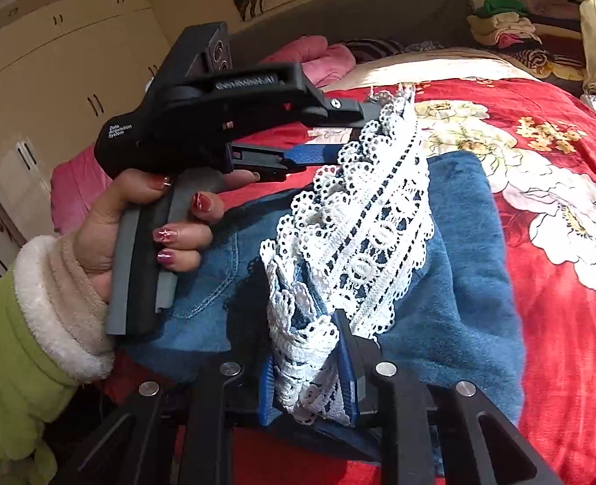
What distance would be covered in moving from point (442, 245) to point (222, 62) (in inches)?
7.71

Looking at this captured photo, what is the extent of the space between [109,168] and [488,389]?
8.86 inches

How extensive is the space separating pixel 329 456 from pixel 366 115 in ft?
0.620

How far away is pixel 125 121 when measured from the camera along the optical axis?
0.374 ft

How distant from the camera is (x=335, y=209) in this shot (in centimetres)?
11.6

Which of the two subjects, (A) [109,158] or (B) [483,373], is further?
(A) [109,158]

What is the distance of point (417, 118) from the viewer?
1.079 feet

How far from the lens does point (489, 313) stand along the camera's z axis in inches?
4.15

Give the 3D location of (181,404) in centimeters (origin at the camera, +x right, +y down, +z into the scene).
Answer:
(-3.5, 4.7, 6.3)

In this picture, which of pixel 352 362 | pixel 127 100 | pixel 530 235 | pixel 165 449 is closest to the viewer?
pixel 165 449

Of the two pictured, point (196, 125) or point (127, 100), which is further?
point (127, 100)

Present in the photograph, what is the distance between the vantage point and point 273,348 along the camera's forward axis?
0.299 ft

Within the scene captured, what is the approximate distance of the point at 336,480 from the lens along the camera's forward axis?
0.094 meters

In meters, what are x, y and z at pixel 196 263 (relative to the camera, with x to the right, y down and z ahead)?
(-0.062, 0.013, 0.155)

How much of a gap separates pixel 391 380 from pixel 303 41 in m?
1.673

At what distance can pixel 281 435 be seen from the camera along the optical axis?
0.374 ft

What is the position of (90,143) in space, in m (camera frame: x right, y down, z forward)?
(-1.825, -0.879, 1.698)

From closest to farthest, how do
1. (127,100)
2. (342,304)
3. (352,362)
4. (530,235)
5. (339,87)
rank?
(352,362) < (342,304) < (530,235) < (339,87) < (127,100)

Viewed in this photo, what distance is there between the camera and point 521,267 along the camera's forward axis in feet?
0.404

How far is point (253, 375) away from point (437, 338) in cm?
8.2

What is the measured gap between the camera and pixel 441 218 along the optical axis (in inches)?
6.17

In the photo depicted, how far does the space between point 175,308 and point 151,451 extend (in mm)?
162

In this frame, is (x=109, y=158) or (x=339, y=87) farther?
(x=339, y=87)
